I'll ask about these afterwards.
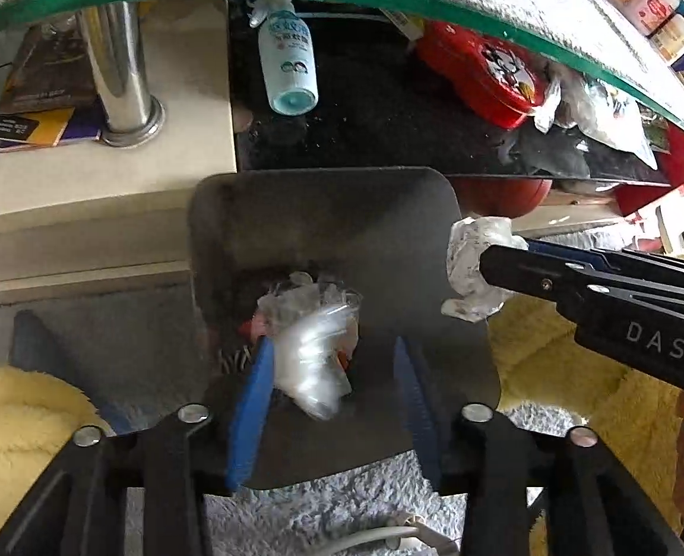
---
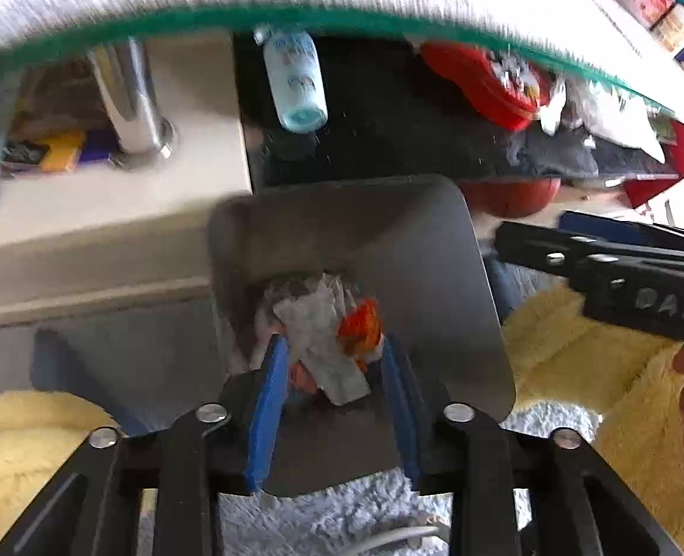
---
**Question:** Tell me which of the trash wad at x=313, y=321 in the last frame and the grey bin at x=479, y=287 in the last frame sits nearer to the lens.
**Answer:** The trash wad

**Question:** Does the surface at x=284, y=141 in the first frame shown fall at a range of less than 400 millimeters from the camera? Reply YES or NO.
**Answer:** YES

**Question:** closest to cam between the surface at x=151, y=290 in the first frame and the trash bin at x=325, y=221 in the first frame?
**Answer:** The trash bin at x=325, y=221 in the first frame

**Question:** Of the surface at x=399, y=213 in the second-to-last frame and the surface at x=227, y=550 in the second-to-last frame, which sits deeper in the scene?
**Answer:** The surface at x=227, y=550 in the second-to-last frame

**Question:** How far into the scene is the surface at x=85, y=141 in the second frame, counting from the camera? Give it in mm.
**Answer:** 210 millimeters

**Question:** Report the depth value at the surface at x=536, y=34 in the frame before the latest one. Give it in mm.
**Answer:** 120 millimeters

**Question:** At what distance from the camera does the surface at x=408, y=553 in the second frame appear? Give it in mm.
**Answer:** 388 millimeters

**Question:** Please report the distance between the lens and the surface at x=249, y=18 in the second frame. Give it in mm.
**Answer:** 90 millimeters

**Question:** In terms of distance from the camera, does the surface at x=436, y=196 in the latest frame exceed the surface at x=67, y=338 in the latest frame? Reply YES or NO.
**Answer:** NO

